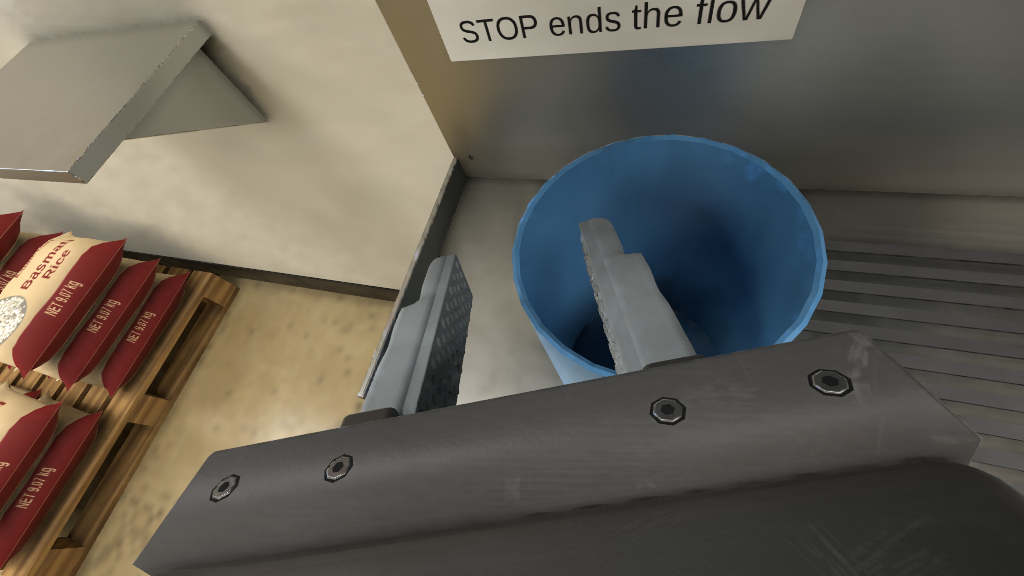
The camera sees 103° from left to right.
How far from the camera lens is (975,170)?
282 millimetres

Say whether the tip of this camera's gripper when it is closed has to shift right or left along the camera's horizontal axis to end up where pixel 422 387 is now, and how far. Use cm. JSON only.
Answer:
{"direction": "left", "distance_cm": 2.5}

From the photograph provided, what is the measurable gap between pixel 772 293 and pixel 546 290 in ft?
0.34

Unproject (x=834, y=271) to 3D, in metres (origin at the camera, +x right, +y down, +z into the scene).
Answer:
(0.234, -0.012, 0.300)

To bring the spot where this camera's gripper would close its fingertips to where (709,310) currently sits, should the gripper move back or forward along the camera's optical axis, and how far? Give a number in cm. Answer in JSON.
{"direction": "forward", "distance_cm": 11.7}

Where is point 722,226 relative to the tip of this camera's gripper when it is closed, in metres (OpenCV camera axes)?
(0.099, -0.020, 0.050)

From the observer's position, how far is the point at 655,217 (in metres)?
0.22

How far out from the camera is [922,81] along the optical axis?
240 millimetres

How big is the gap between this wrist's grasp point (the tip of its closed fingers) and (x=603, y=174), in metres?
0.07

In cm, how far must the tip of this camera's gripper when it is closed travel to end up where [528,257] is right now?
3.1

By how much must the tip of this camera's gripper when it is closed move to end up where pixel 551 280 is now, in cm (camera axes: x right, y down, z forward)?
(1.7, 0.6, 7.3)

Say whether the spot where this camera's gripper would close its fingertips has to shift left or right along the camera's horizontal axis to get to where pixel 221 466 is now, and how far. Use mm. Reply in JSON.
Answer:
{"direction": "left", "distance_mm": 55}

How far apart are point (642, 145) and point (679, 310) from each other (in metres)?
0.16

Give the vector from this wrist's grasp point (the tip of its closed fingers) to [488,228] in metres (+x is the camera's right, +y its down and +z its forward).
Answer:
(-0.027, -0.047, 0.243)

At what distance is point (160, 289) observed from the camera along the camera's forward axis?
1424mm

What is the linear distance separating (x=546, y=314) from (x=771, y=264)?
10.7 cm

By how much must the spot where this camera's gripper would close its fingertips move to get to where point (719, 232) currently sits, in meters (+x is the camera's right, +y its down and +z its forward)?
(0.100, -0.018, 0.055)

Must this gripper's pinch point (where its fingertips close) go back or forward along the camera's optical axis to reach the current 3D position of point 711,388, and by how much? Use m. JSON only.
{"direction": "back", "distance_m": 0.094}

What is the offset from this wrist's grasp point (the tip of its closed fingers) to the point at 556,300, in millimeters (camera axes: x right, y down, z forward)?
(22, 17, 92)

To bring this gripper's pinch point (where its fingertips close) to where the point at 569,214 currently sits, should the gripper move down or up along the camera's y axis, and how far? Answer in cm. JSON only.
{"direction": "up", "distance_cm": 2.7}
